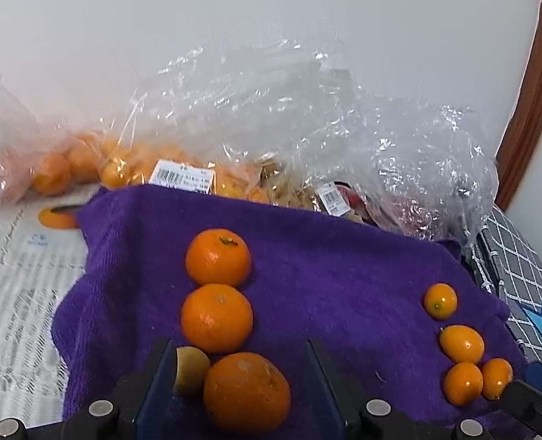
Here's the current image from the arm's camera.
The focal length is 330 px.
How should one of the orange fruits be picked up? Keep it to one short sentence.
Grip it gently around its sides so the skin isn't bruised or squashed.
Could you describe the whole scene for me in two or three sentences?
Several round orange fruits and a smaller pale tan one rest on a purple cloth, with a group of small orange fruits off to the right. Behind the cloth are clear plastic bags with white labels, some holding more orange fruit, in front of a plain pale wall. Dark gripper parts show along the bottom of the view.
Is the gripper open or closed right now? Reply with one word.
Open
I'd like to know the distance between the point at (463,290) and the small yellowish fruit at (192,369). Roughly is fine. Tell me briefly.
Close to 28 centimetres.
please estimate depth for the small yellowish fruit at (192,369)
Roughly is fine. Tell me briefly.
14 centimetres.
